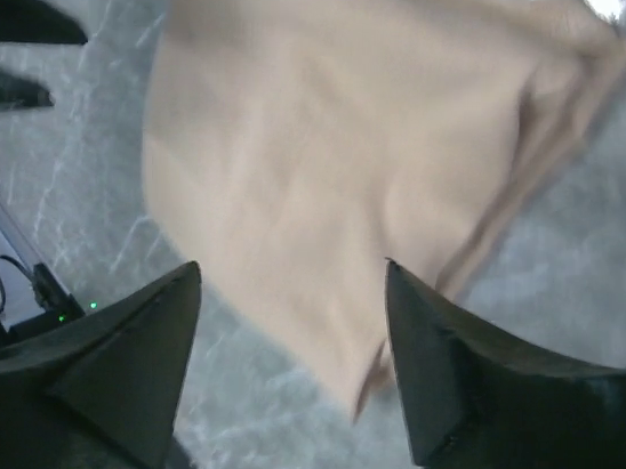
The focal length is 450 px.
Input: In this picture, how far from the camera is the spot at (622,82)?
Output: 0.152 metres
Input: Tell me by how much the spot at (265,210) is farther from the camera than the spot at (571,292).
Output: 0.060 metres
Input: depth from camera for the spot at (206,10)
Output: 0.237 metres
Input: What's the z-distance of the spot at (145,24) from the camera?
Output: 0.311 metres
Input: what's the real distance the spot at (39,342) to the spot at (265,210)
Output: 0.165 metres
